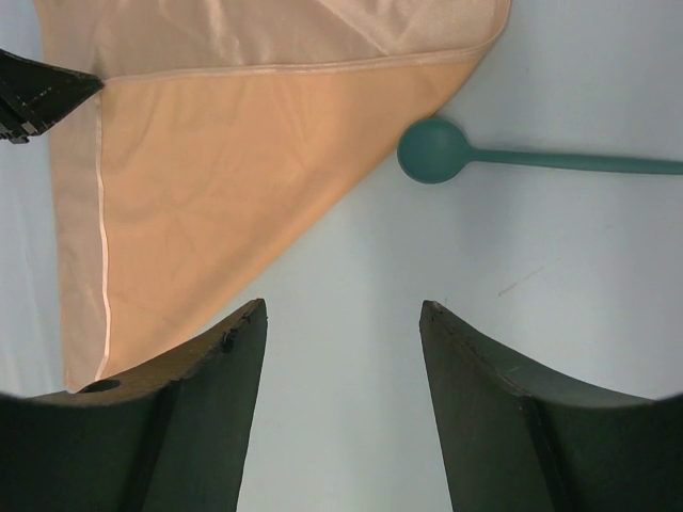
Input: how far ahead along the gripper direction is the utensil @ (x=431, y=149)
(Unit: cm)
Output: 14.3 cm
Input: Where does the utensil @ (x=431, y=149) sit, left or right, with respect to the gripper?
Output: right
